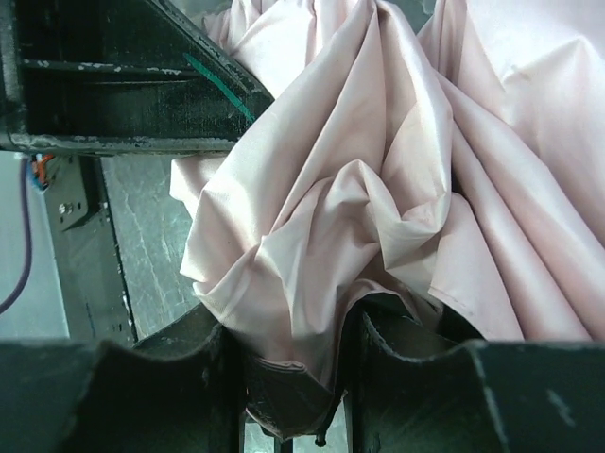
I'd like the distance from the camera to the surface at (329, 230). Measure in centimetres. 8.9 centimetres
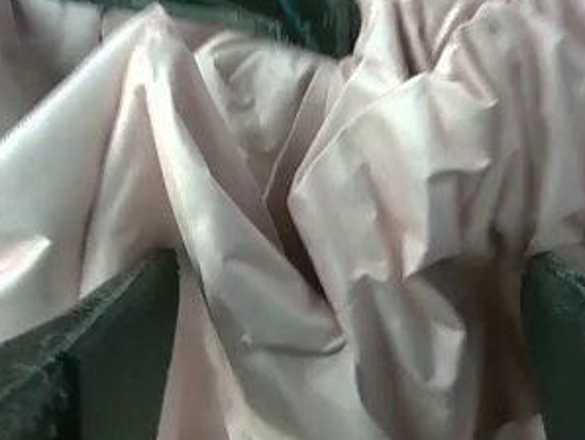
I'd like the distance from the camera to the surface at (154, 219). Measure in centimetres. 14.3 centimetres
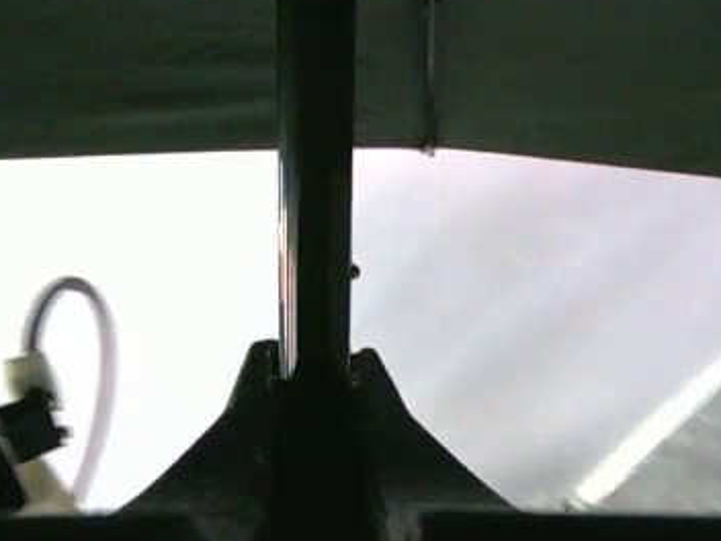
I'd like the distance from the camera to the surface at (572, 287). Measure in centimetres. 67.7 centimetres
